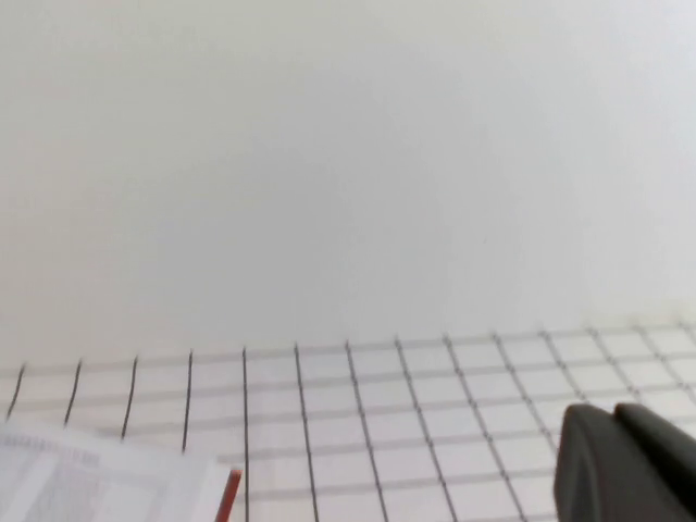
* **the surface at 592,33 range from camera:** 19.5 inches.
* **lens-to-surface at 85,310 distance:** 22.1 inches.
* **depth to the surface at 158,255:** 21.3 inches.
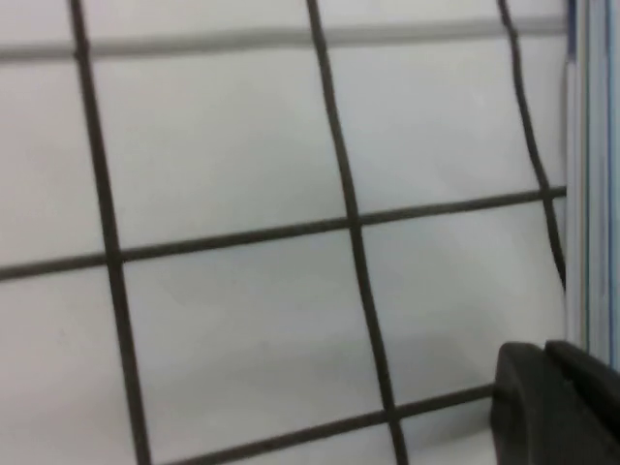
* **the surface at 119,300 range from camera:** 5.2 inches.
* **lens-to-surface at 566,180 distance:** 6.5 inches.
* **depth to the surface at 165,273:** 5.4 inches.
